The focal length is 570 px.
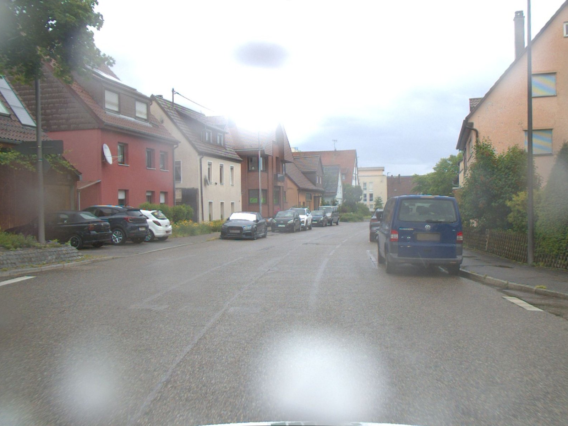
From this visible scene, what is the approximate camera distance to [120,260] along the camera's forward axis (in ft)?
56.6

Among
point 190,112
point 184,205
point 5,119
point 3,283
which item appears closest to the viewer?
point 3,283

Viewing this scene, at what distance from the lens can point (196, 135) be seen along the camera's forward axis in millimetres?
42675

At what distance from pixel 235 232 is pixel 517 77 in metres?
15.6

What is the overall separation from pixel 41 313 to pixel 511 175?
15.5 metres

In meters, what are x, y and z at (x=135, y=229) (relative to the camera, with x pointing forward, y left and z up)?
(23.73, 6.14, -0.65)

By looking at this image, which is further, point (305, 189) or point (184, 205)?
point (305, 189)

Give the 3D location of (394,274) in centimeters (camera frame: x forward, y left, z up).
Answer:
(1445, -279, -148)

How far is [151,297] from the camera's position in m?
10.2

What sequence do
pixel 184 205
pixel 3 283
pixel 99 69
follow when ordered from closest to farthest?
pixel 3 283 < pixel 99 69 < pixel 184 205

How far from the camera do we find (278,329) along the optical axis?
7.57 meters

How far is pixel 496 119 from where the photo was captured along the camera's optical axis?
27725 mm

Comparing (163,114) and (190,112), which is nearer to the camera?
(163,114)

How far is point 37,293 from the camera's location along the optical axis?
10.7 m

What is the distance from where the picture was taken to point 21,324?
7816 mm

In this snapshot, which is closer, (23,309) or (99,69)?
(23,309)

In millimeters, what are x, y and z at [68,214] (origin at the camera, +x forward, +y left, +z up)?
(21400, 8048, -61)

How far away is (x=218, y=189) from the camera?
1720 inches

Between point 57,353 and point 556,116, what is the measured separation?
2645 centimetres

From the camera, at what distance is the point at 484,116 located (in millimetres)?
27866

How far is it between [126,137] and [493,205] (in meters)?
19.7

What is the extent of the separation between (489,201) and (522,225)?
2198 millimetres

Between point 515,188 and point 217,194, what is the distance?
27.5 m
